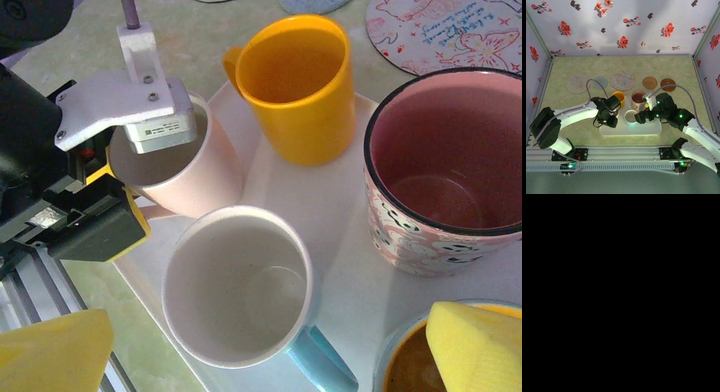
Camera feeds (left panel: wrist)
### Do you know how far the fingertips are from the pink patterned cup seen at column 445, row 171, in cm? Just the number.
20.4

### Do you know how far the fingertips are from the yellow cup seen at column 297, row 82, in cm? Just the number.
24.1

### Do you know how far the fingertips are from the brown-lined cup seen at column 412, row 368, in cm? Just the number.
16.6

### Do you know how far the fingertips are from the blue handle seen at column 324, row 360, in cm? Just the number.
7.2

